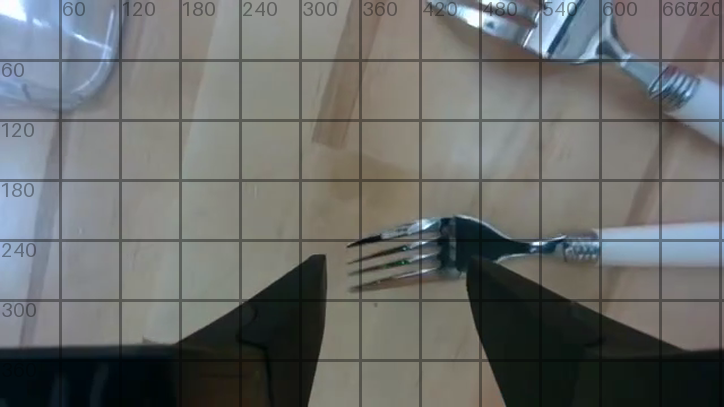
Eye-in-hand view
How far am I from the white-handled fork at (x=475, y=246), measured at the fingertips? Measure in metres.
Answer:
approx. 0.036 m
